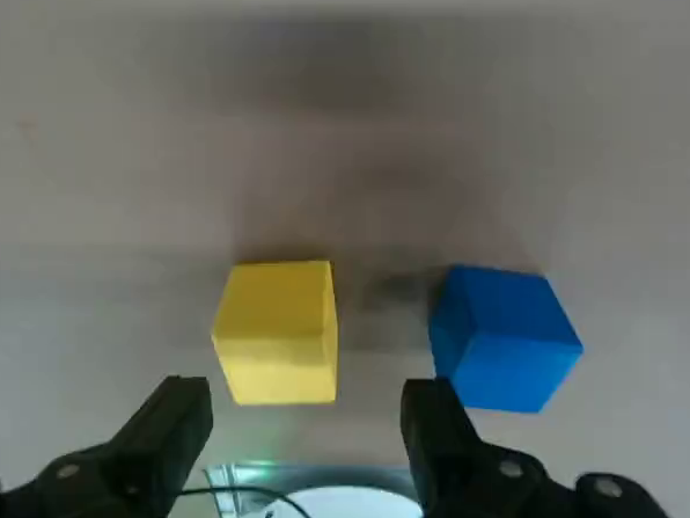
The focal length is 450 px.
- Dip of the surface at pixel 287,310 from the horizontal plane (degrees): 90 deg
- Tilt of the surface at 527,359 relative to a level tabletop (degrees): 2 deg
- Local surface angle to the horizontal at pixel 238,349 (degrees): 4 deg
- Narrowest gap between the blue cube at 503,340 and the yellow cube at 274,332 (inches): 1.9 inches
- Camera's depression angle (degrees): 53 deg
